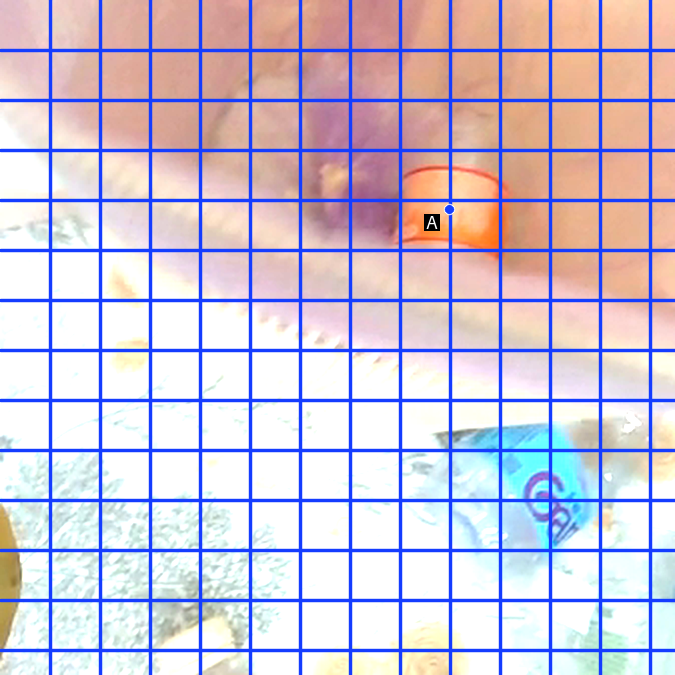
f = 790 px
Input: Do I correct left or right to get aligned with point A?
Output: Right
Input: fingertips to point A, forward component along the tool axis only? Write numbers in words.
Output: Twenty-nine centimetres
